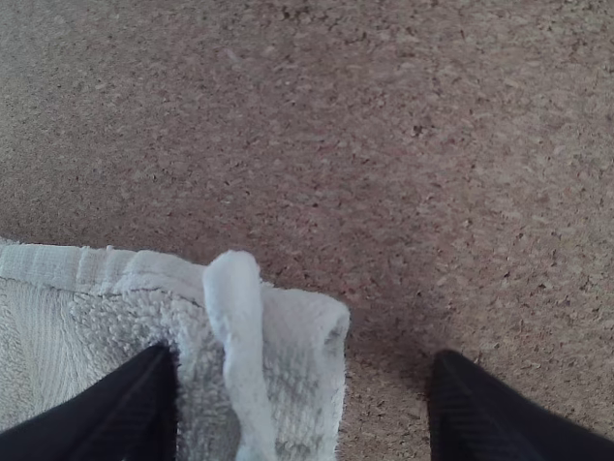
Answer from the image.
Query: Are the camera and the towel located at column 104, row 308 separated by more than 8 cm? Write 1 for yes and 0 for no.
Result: 1
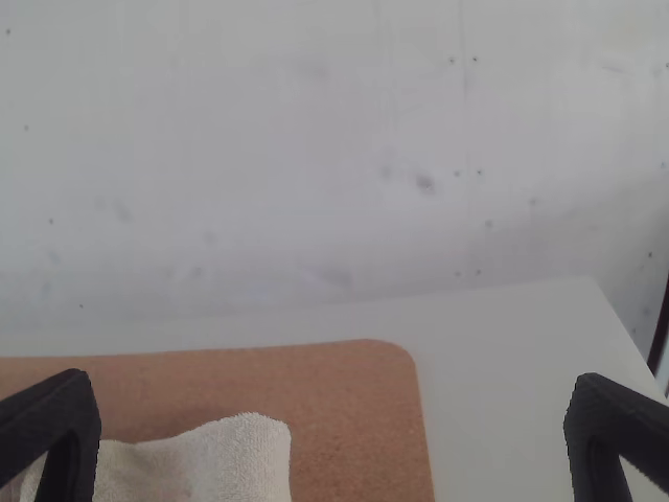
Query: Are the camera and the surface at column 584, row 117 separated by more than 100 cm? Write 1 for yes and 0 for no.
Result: 0
